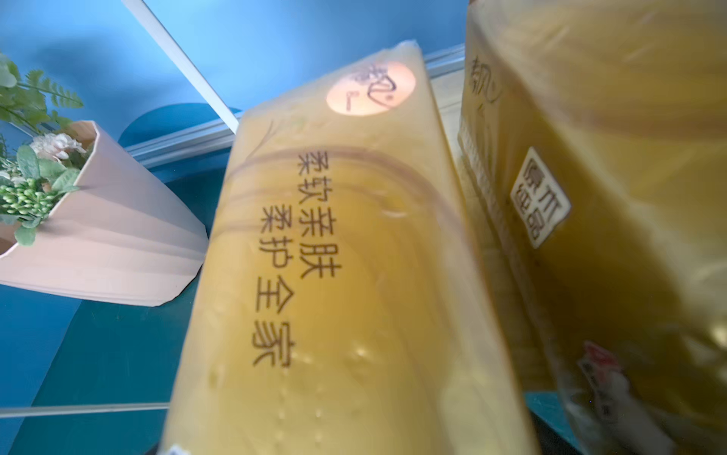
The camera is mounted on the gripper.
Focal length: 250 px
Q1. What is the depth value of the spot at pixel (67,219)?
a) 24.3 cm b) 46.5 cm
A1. a

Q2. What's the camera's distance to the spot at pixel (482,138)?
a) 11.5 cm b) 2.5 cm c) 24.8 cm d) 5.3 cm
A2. a

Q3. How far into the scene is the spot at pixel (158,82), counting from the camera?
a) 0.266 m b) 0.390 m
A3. b

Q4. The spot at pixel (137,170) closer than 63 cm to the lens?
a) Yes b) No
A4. a

